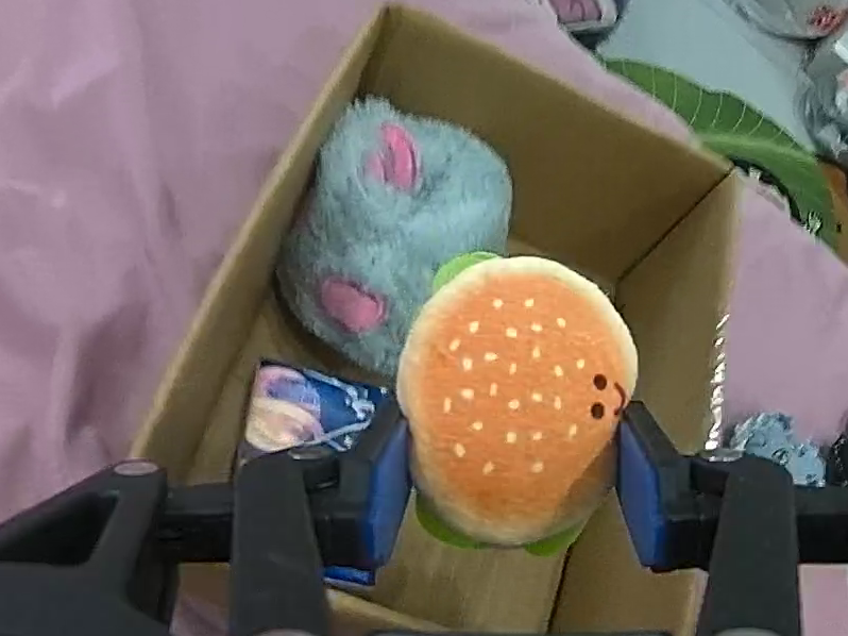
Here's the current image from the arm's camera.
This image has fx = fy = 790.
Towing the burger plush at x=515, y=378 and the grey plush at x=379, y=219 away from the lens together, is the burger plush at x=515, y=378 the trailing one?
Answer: yes
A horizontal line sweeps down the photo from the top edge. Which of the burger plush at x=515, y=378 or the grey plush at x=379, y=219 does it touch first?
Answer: the grey plush
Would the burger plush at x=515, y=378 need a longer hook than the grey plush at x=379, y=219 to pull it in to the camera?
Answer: no
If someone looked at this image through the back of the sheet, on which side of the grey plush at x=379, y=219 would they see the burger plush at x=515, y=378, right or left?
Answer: left
